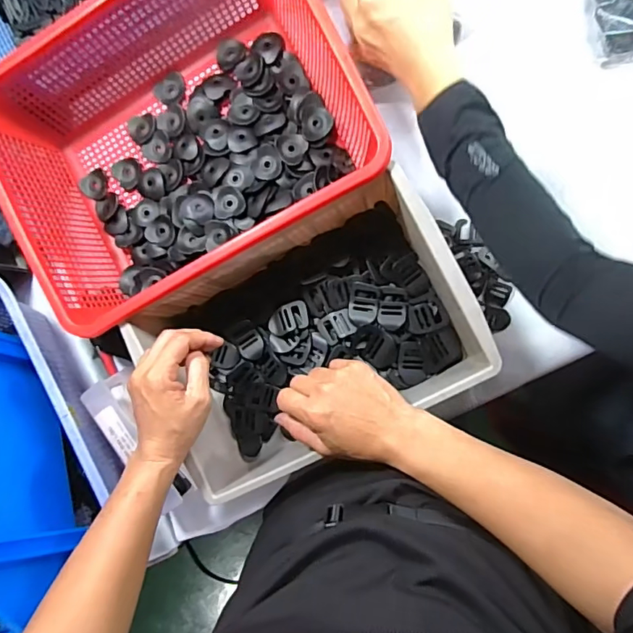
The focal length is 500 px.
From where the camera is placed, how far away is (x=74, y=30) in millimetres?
488

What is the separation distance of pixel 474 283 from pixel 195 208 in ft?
0.992

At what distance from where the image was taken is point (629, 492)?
60.0 cm

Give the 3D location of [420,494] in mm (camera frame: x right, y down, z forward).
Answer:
(79, 136, 374)

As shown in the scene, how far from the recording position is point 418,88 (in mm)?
424

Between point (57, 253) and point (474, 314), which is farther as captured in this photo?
point (57, 253)

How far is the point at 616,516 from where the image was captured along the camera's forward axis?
0.306 meters

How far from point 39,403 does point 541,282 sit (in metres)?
0.502

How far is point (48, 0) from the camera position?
0.566 meters

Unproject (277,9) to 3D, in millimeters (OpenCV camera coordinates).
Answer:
(-41, -317, 534)

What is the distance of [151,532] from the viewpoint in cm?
40.4

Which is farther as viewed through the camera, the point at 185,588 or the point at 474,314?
the point at 185,588

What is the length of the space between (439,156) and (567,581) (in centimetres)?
32.3

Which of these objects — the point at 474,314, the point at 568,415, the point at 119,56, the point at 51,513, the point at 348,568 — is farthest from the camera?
the point at 568,415

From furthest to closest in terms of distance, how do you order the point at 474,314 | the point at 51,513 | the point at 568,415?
1. the point at 568,415
2. the point at 51,513
3. the point at 474,314

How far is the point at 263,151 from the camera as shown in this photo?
0.538 metres

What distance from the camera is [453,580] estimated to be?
29.2cm

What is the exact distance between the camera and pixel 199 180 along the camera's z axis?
55.1 centimetres

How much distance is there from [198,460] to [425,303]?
0.874 feet

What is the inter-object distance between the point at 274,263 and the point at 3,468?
0.328 meters

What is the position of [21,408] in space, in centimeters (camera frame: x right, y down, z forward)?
(-30.3, 9.5, 49.8)

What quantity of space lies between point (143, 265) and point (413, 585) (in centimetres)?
43.0

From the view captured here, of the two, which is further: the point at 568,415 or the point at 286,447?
the point at 568,415
